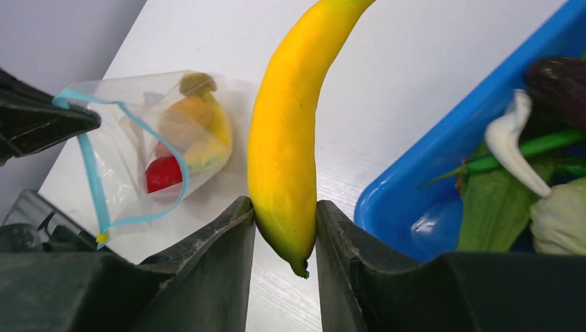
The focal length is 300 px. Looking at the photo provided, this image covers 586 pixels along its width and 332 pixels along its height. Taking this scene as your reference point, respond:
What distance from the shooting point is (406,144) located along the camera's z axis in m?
0.406

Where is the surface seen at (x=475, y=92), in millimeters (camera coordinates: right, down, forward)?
(170, -67, 272)

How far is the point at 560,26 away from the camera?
0.262m

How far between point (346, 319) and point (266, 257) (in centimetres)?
37.5

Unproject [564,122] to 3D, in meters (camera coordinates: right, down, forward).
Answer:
(0.235, -0.037, 0.253)

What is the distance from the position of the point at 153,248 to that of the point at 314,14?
49.0 cm

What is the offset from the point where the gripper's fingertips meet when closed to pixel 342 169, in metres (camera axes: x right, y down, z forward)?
(0.077, -0.012, 0.281)

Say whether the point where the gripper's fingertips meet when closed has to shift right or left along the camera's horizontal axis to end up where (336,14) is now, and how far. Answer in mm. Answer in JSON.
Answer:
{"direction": "right", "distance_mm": 27}

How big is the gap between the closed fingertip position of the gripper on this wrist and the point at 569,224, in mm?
238

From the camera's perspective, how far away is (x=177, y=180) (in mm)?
415

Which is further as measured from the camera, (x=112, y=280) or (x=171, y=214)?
(x=171, y=214)

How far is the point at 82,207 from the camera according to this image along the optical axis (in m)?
0.615

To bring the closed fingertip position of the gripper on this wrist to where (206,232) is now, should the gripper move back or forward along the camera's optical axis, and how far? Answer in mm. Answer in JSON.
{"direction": "back", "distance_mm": 56}

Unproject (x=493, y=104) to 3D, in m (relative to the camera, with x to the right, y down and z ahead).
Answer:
(0.187, -0.056, 0.272)

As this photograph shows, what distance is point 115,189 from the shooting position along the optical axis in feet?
1.149

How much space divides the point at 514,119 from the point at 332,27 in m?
0.212

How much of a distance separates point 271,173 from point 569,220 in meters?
0.252

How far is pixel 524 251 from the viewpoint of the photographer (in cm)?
28.6

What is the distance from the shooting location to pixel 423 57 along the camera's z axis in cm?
43.5

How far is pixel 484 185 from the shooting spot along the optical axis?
0.964ft

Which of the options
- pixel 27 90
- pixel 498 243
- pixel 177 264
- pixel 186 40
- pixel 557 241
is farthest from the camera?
pixel 186 40

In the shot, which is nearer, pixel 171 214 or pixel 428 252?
pixel 428 252

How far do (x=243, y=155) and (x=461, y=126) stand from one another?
331 mm

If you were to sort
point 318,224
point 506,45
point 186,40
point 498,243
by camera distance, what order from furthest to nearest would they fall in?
point 186,40 > point 506,45 > point 498,243 > point 318,224

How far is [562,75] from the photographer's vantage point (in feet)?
0.768

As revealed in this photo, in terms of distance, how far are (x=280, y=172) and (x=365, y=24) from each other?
446 millimetres

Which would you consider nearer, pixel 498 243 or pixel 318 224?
pixel 318 224
